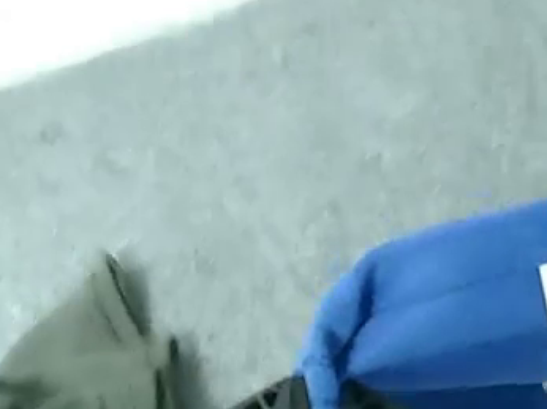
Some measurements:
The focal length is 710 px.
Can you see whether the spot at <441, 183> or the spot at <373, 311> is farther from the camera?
the spot at <441, 183>
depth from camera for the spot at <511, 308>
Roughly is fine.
around 0.12 m
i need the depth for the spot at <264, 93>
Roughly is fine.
around 0.44 m
